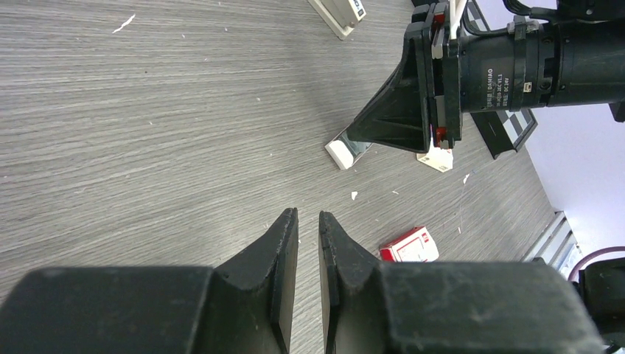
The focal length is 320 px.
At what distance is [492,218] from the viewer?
1.571 feet

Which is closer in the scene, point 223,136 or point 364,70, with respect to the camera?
point 223,136

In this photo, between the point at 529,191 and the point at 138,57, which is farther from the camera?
the point at 529,191

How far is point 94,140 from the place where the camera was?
0.202 meters

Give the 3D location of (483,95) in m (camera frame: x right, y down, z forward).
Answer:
(0.121, -0.059, 0.224)

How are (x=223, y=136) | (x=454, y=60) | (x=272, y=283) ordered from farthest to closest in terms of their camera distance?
1. (x=223, y=136)
2. (x=454, y=60)
3. (x=272, y=283)

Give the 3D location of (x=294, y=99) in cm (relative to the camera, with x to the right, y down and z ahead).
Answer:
(-1.7, -7.8, 31.2)

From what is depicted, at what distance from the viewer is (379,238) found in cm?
32.6

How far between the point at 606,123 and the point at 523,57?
53.7 cm

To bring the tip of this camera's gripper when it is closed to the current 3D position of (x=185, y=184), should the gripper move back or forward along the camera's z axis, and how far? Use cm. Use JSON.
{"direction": "forward", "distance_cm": 7.9}

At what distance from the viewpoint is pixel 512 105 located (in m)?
0.222

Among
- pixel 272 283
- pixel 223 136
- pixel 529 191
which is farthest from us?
pixel 529 191

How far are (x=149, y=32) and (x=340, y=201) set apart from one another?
0.702ft

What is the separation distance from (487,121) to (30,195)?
572mm

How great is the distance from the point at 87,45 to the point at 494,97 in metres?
0.285

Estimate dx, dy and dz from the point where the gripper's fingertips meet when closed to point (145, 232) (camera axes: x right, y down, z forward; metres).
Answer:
(-0.105, 0.017, 0.055)

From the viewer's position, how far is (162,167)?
0.222m

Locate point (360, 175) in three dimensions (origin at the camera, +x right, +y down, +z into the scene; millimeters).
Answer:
(51, -3, 336)

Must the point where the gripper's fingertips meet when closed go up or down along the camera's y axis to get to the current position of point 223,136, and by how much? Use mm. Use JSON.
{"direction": "up", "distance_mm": 52}

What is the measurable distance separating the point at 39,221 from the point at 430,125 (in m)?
0.265

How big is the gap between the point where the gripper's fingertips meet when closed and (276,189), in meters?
0.125

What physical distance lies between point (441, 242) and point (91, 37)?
0.395 metres

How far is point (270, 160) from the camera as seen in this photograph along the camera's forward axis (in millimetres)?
276

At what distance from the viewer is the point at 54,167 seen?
0.186 meters

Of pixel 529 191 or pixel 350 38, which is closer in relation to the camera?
pixel 350 38

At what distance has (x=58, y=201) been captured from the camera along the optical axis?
0.600 ft

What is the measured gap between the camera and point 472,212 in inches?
17.72
